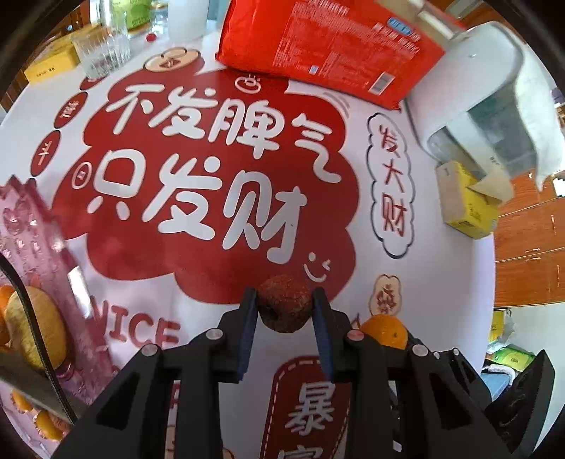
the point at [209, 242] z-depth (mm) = 171
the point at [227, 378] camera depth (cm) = 6.4
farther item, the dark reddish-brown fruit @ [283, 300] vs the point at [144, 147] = point at [144, 147]
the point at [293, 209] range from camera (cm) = 19.8
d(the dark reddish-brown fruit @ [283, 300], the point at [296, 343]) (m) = 0.090
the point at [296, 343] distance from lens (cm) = 17.6
